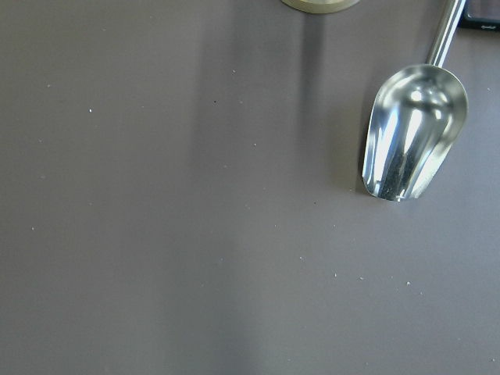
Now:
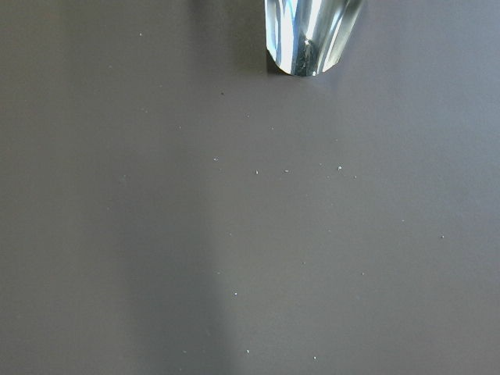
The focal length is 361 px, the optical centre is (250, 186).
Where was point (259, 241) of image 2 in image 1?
[329, 337]
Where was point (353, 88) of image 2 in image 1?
[427, 216]
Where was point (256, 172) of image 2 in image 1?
[335, 275]
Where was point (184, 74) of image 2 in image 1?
[285, 182]
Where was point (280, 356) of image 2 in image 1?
out of view
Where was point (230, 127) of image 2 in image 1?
[317, 232]
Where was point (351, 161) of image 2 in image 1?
[419, 279]
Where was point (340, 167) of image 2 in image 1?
[408, 283]
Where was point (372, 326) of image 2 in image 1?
out of view
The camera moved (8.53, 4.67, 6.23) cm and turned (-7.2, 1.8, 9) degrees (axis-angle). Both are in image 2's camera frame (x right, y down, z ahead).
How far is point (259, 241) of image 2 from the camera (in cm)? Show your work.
In image 1: (329, 337)
Lens distortion: small
Corrected for the turn = (329, 337) rotated by (7.2, -1.8, -9) degrees = (332, 273)
Shift in x = 332 − 259 = 73 px
Pixels from centre = 332 − 250 = 82 px
Depth = (focal length × move right − pixels from centre × move ahead) ÷ shift = (361 × 8.53 − 82 × 6.23) ÷ 73 = (3079.33 − 510.86) ÷ 73 = 2568.47 ÷ 73 = 35.2 cm
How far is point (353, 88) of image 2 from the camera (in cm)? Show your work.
In image 1: (427, 216)
Lens distortion: small
Corrected for the turn = (427, 216) rotated by (7.2, -1.8, -9) degrees = (412, 144)
Shift in x = 412 − 353 = 59 px
Pixels from centre = 412 − 250 = 162 px
Depth = (focal length × move right − pixels from centre × move ahead) ÷ shift = (361 × 8.53 − 162 × 6.23) ÷ 59 = (3079.33 − 1009.26) ÷ 59 = 2070.07 ÷ 59 = 35.1 cm
